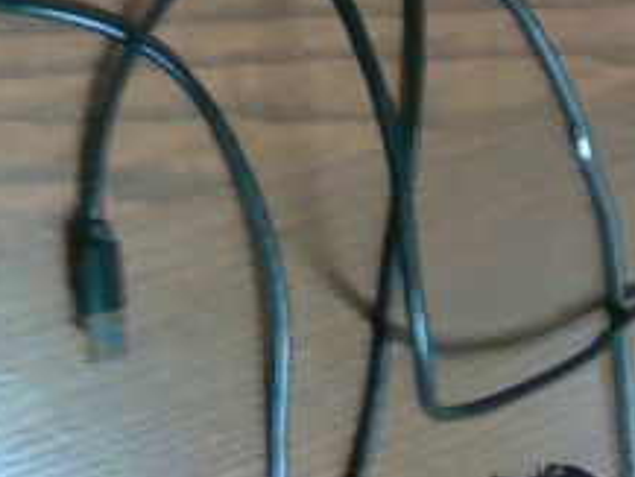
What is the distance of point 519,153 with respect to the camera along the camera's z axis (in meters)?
0.320

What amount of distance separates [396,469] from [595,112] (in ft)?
0.443

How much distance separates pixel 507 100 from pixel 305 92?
0.076 m

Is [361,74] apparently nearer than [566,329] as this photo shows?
Yes

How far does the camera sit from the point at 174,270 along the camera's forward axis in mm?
254

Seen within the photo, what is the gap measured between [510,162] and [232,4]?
0.363ft

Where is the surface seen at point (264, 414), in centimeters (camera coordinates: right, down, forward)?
(-1.6, 5.0, 27.6)

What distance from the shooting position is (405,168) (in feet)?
0.946

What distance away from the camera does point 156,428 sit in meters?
0.257

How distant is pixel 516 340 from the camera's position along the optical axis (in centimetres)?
32.7

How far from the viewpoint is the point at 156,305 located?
9.96 inches

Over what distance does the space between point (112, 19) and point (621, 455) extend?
0.239m

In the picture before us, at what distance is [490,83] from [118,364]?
14.7 cm

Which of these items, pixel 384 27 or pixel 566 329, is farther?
pixel 566 329

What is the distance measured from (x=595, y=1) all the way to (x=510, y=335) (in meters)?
0.113

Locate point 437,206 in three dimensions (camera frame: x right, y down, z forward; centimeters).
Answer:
(3.5, -1.0, 30.3)

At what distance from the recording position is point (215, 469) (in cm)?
26.9

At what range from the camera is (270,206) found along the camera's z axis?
27.0 cm

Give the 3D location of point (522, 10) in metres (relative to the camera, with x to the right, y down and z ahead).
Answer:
(0.062, -0.071, 0.310)

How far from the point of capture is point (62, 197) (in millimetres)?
235
